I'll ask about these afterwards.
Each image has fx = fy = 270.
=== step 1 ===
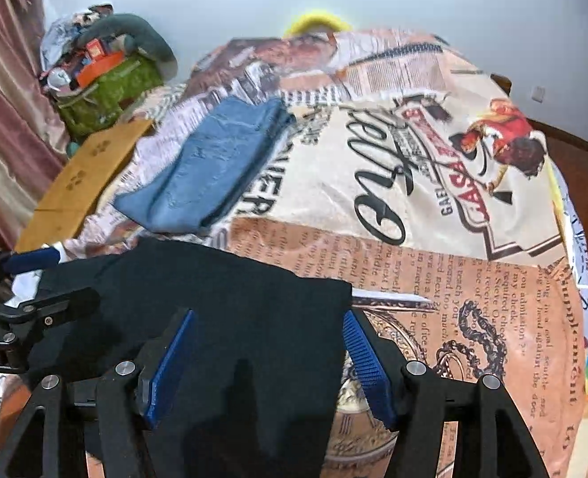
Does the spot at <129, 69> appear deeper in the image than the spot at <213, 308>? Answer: Yes
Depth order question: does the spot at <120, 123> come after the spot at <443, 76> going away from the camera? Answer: Yes
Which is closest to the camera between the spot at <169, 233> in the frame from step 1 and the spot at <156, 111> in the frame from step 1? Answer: spot at <169, 233> in the frame from step 1
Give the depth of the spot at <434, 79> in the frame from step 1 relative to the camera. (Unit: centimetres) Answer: 39
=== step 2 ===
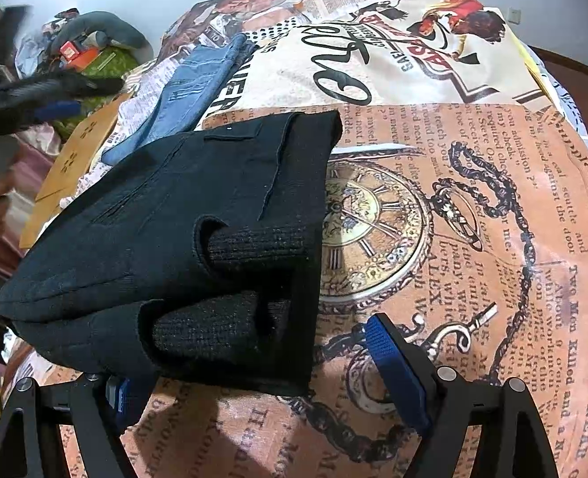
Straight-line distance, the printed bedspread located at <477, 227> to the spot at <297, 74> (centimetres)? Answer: 23
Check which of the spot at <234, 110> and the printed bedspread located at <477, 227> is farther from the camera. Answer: spot at <234, 110>
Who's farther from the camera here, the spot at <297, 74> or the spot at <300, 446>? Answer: spot at <297, 74>
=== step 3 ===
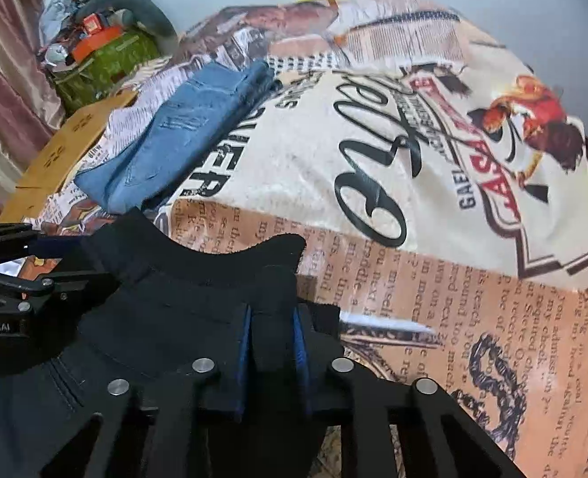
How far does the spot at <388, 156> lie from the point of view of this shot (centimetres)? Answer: 20
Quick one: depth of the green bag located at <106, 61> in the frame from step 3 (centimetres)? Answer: 92
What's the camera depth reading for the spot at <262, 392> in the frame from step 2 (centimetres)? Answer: 10
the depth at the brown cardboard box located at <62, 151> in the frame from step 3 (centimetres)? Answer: 50
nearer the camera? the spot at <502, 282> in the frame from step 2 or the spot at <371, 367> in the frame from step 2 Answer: spot at <371, 367> in the frame from step 2
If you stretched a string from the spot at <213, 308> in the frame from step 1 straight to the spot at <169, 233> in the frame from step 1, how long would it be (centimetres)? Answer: 21
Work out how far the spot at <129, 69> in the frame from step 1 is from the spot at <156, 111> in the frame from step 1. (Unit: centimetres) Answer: 77
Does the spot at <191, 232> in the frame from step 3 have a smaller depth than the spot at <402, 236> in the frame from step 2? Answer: No
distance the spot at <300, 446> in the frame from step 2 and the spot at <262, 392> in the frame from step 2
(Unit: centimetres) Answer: 3
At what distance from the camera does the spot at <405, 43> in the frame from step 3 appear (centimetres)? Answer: 32
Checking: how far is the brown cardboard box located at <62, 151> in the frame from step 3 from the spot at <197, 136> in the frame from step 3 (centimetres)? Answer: 53
